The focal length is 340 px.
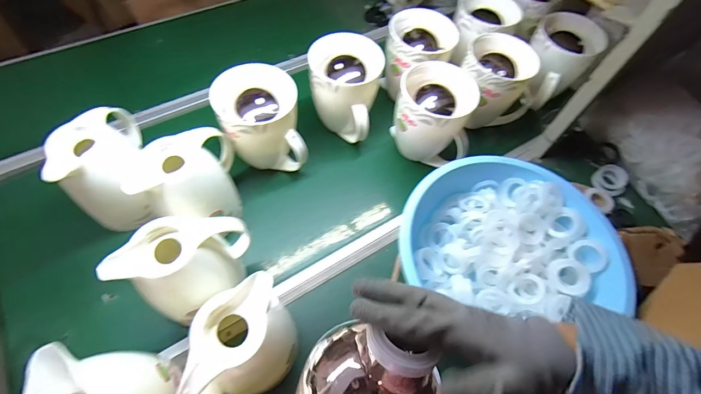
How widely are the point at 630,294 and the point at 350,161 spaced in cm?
56.5

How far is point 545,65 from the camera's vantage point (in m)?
0.822

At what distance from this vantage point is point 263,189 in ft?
2.500

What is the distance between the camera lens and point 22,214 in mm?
618

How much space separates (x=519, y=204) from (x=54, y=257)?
859 mm

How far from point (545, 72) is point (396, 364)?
2.735ft

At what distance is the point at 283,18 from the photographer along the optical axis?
1.040 m

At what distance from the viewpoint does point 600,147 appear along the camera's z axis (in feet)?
2.792

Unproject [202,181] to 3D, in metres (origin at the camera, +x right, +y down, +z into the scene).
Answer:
(-0.257, -0.027, 0.597)

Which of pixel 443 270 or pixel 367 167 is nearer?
pixel 443 270

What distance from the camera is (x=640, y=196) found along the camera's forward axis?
803 mm

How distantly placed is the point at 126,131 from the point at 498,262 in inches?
29.15

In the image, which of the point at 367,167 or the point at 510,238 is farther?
the point at 367,167

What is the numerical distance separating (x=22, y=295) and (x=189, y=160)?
37.3 cm

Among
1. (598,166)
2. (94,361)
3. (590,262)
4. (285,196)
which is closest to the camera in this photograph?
(94,361)

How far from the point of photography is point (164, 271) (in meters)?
0.462

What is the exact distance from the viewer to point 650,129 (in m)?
0.771

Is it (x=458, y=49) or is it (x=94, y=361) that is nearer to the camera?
(x=94, y=361)

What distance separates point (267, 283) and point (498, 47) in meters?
0.710

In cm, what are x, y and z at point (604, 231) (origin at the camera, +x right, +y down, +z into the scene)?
(44.1, 5.9, 59.5)

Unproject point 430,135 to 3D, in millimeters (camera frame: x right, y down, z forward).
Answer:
(163, -125, 697)

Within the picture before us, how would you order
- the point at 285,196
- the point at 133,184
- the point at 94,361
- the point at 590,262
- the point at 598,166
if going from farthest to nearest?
the point at 598,166, the point at 285,196, the point at 590,262, the point at 133,184, the point at 94,361

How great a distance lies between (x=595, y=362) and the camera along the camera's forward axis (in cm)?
23.7
